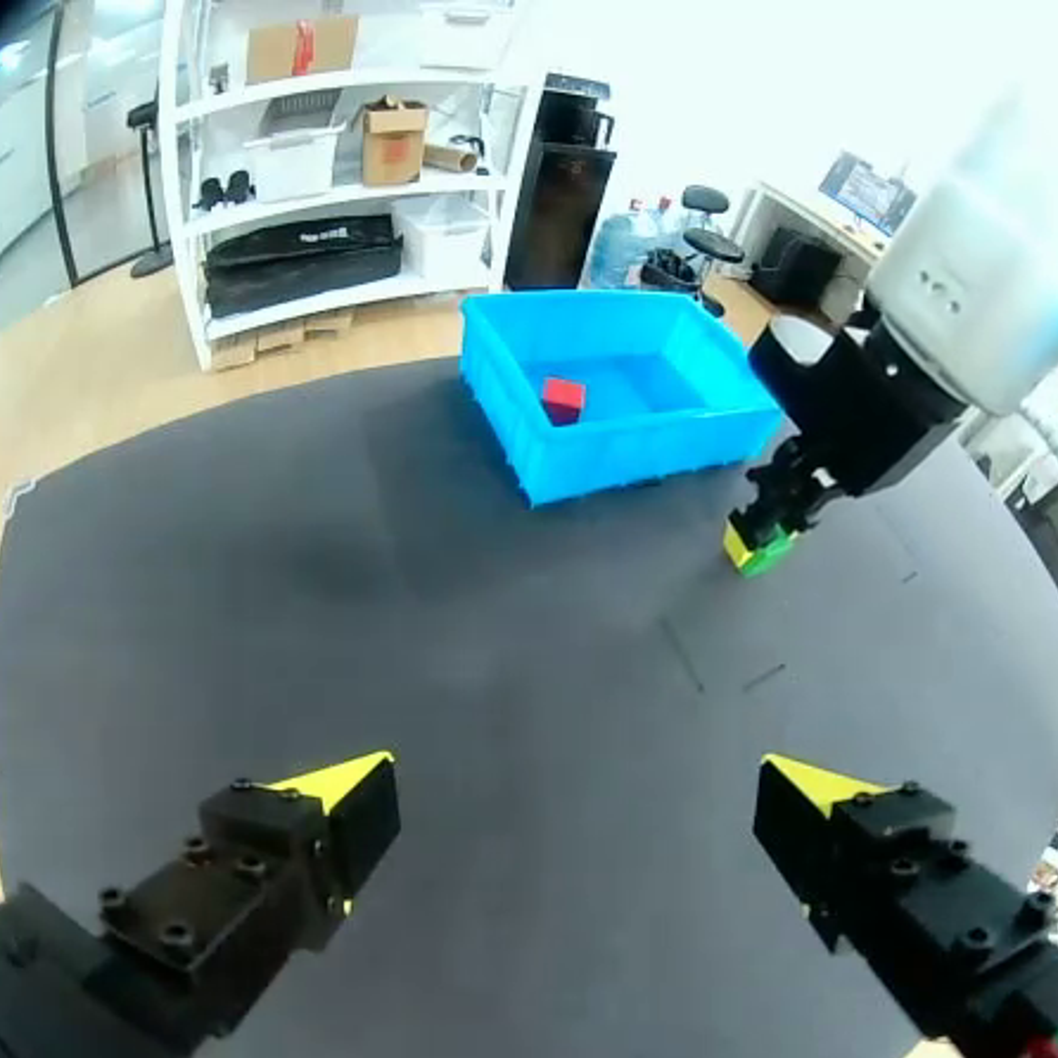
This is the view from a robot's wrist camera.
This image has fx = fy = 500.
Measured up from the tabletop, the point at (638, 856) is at 0.0 centimeters.
